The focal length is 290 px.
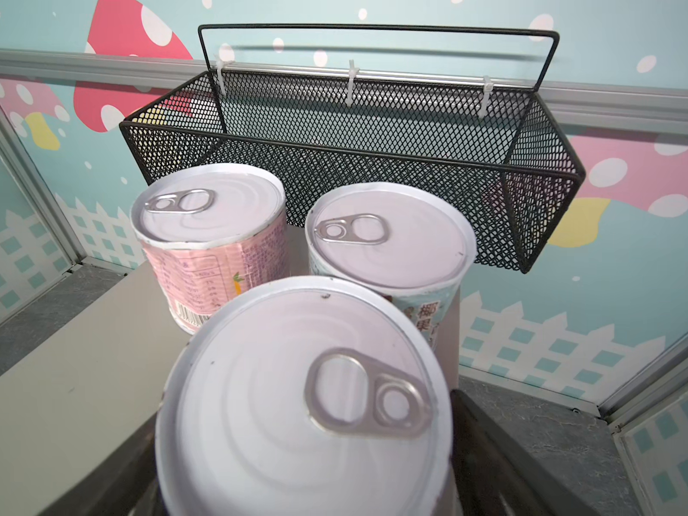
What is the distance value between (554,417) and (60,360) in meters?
0.641

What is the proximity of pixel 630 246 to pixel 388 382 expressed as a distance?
45.8 cm

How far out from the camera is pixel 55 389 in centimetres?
12.8

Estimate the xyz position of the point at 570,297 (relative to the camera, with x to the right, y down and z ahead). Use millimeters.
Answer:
(322, 52, 447)

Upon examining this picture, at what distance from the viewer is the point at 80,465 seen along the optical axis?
10.9cm

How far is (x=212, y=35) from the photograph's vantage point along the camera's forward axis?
1.165ft

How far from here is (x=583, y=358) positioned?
1.662 ft

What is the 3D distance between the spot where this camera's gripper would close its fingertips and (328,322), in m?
0.029

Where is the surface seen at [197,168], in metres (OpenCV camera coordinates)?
(-0.088, -0.050, 0.163)

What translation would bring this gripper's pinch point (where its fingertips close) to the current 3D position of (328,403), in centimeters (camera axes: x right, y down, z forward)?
(0.5, -1.3, -2.2)

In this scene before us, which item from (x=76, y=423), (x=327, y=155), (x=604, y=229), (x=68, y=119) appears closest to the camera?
(x=76, y=423)

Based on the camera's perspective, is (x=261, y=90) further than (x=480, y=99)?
Yes

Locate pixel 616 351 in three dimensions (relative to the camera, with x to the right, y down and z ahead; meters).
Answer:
(0.410, 0.131, 0.481)

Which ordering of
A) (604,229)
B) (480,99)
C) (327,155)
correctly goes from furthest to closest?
(604,229) > (480,99) > (327,155)

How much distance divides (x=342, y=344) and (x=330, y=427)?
0.022m

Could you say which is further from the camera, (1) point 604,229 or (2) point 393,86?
(1) point 604,229

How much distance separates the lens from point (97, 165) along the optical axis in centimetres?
53.0

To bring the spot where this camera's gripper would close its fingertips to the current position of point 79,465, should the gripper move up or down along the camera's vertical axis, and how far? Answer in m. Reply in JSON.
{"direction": "down", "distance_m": 0.031}

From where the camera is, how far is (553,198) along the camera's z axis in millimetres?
198

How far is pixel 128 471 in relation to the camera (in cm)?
6.2

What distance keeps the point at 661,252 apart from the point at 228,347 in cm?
51.2

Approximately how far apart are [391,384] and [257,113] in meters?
0.375

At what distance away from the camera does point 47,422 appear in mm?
118

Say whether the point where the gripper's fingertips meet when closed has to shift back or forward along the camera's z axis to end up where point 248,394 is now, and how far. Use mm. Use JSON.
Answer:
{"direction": "back", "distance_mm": 23}

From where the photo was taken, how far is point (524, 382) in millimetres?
571

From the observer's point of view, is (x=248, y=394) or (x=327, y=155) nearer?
(x=248, y=394)

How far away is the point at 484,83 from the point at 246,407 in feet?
1.116
